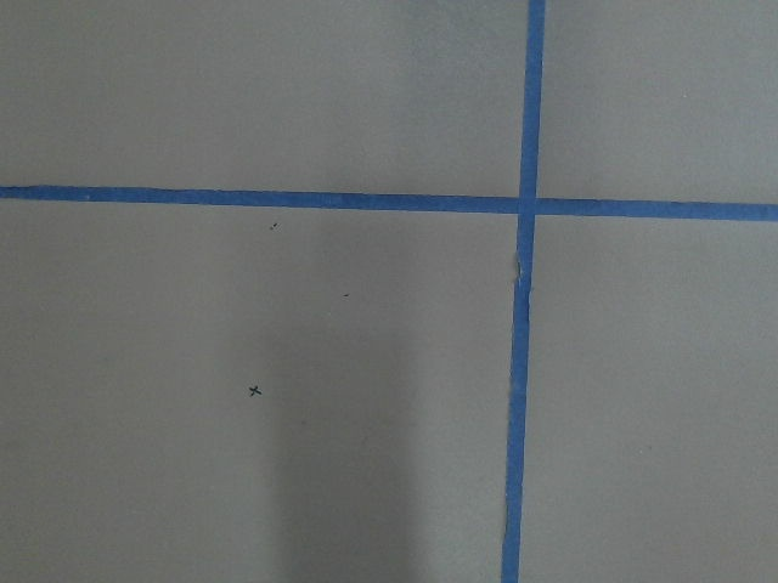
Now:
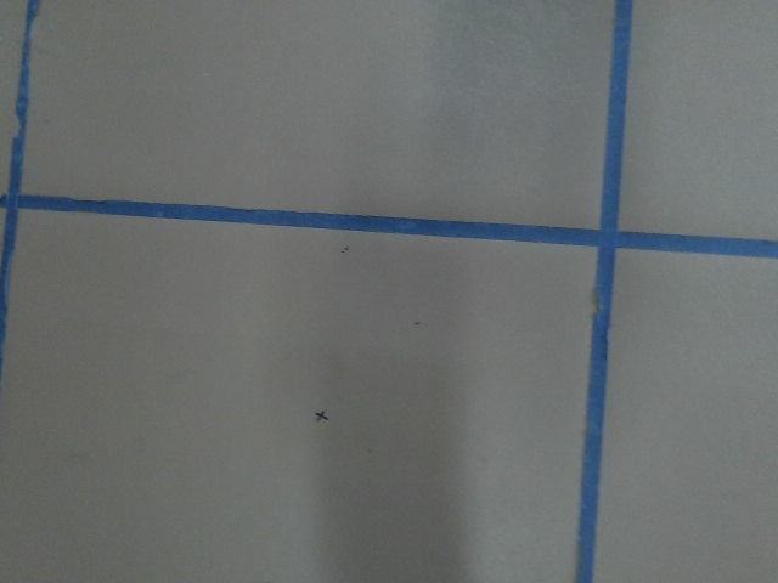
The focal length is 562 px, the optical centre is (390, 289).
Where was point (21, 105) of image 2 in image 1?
out of view
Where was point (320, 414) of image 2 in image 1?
[253, 389]
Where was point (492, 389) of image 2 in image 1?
[422, 356]
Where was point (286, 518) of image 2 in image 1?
[225, 492]
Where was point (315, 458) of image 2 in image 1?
[252, 432]
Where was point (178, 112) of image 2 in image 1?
[101, 93]
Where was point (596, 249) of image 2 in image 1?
[516, 216]
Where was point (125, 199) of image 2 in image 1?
[51, 183]
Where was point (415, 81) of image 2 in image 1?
[336, 57]
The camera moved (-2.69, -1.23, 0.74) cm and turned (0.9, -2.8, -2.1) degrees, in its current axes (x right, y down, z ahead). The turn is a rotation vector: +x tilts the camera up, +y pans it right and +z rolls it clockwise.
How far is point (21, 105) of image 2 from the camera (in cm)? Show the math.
Same point in image 1: out of view, so can't triangulate
Depth by eye ~ 39.1 cm
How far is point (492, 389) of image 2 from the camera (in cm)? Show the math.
Same point in image 1: (422, 356)
Lens distortion: small
With the camera's turn undone = (422, 356) rotated by (-0.9, 2.8, 2.1) degrees = (447, 367)
Disparity in x = 447 - 492 = -45 px
Pixels from centre = 447 - 390 = 57 px
Depth = (focal length * move right - pixels from centre * move ahead) / disparity = (562 * (-2.69) - 57 * 0.74) / (-45) = (-1511.78 - 42.18) / (-45) = -1553.96 / (-45) = 34.5 cm
